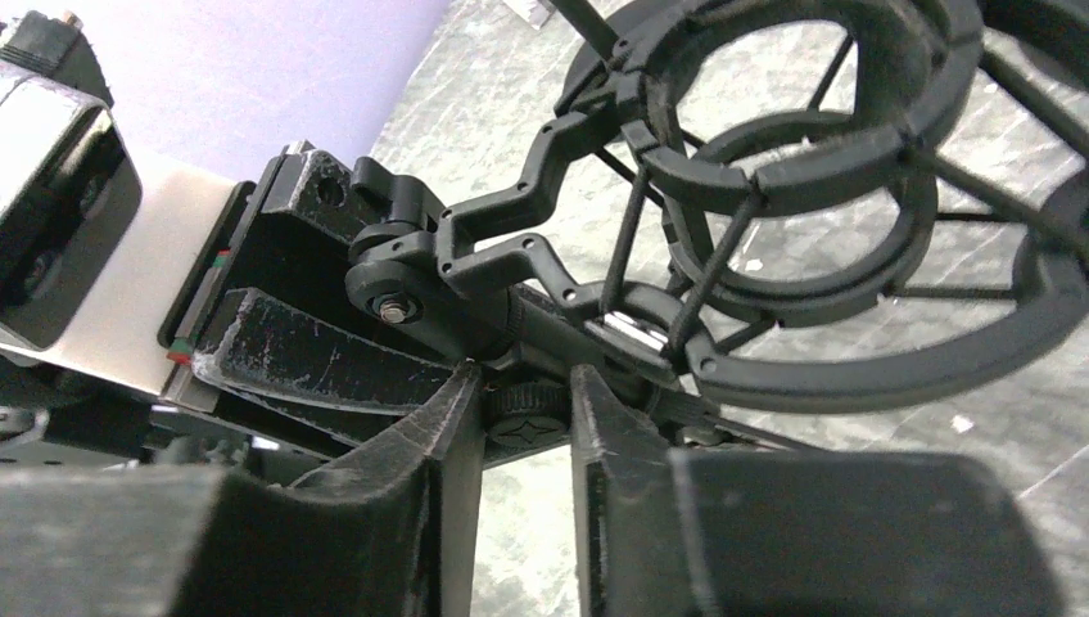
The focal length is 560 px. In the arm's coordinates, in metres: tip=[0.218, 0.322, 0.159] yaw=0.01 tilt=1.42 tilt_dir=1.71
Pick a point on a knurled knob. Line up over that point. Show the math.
Knurled knob: pixel (529, 414)
Going straight down, the gripper lands at: (533, 375)
Offset right in the picture ≈ 0.004 m
Offset up in the picture ≈ -0.013 m
Picture right, in the arm's axes = (cos(yaw), sin(yaw)) = (cos(0.01), sin(0.01)) = (1.000, 0.010)
Picture up, in the arm's axes = (-sin(yaw), cos(yaw)) = (-0.010, 1.000)
Move = offset right × picture right + offset up × picture up = 0.004 × (1.000, 0.010) + (-0.013) × (-0.010, 1.000) = (0.004, -0.013) m
Target = tip + move = (0.218, 0.322) + (0.004, -0.013) = (0.222, 0.309) m
Distance to move = √(0.004² + (-0.013)²) = 0.014 m
Already lined up (within 0.02 m)? 0.014 < 0.02, so yes
